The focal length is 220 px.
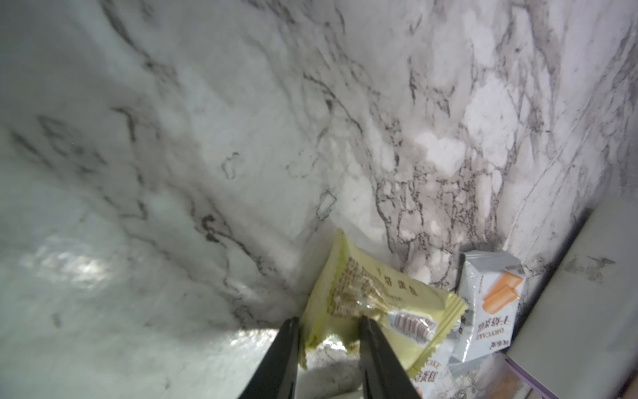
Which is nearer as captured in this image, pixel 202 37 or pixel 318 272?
pixel 202 37

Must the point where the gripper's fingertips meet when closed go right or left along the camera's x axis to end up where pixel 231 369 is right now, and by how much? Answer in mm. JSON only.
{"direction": "left", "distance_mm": 39}

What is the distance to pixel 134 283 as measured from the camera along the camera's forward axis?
6.5 cm

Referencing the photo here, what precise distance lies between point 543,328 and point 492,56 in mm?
255

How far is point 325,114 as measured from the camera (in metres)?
0.078

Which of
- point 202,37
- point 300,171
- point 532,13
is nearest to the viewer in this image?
point 202,37

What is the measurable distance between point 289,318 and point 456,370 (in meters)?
0.195

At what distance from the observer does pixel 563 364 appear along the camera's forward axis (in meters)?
0.201

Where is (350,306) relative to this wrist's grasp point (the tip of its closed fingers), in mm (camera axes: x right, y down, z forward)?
(9, -14, -10)

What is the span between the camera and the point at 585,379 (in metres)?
0.188

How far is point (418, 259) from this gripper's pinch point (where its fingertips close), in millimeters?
66

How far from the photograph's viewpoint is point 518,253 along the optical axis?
19.4 centimetres

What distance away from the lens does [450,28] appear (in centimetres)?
9.3

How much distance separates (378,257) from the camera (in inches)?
4.43

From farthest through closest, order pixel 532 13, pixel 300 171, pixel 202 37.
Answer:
pixel 532 13 > pixel 300 171 > pixel 202 37

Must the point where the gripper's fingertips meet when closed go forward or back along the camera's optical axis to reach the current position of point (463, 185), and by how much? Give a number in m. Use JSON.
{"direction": "forward", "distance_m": 0.033}

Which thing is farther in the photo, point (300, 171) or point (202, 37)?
point (300, 171)

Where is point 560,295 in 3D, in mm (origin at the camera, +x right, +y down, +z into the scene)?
(237, 86, 224)

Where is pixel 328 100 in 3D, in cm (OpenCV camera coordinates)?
(0.1, -3.3, 7.7)

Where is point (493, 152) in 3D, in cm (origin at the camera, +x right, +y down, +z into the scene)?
(10.0, -2.9, 13.3)

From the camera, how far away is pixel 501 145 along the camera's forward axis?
0.135 m

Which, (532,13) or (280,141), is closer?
(280,141)

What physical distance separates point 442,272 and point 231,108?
14.8 centimetres

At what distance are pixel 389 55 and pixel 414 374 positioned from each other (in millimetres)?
136

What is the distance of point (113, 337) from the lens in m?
0.066

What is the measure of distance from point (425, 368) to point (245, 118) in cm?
16.6

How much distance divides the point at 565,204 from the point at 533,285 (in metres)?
0.085
